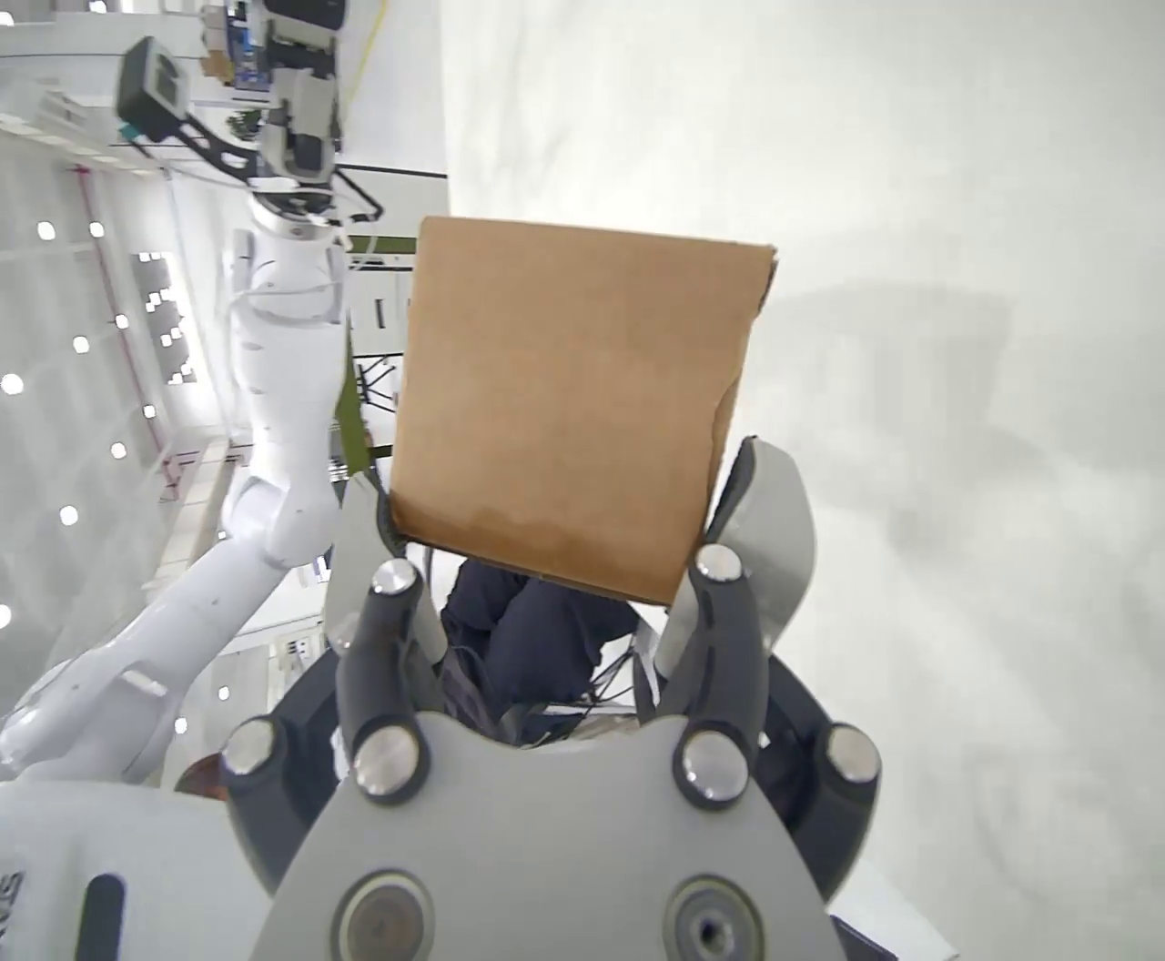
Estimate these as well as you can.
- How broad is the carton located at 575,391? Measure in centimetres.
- 8.0 centimetres.
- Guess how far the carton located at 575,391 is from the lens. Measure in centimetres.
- 10.2 centimetres.
